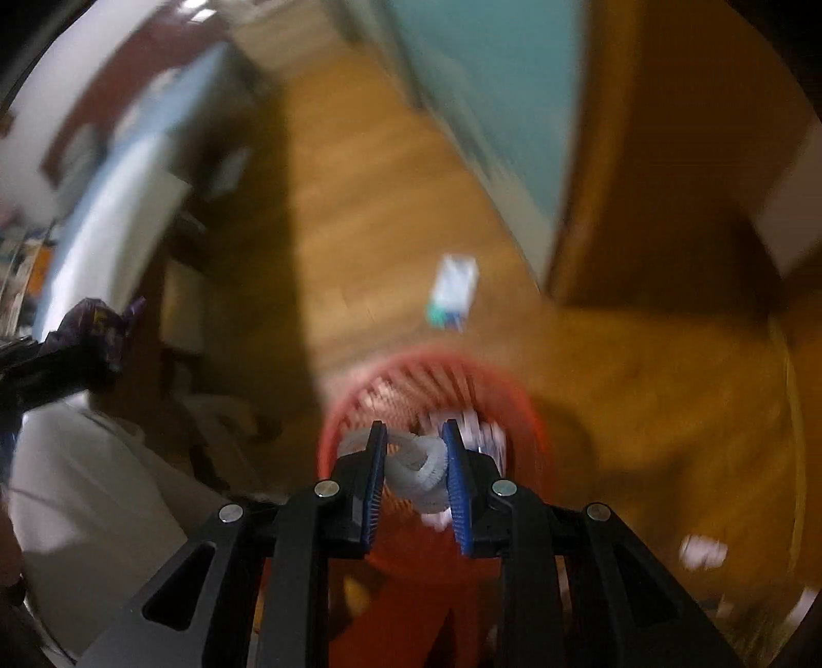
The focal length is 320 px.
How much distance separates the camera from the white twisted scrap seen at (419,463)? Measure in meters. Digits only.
0.124
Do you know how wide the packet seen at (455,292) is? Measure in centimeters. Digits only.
9.2
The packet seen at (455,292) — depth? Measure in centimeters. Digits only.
67.3
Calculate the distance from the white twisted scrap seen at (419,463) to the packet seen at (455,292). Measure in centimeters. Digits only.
58.3
